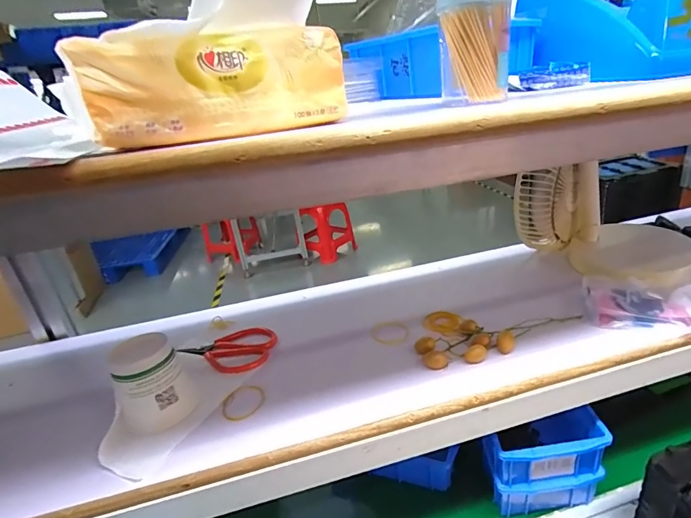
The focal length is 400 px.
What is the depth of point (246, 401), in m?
0.408
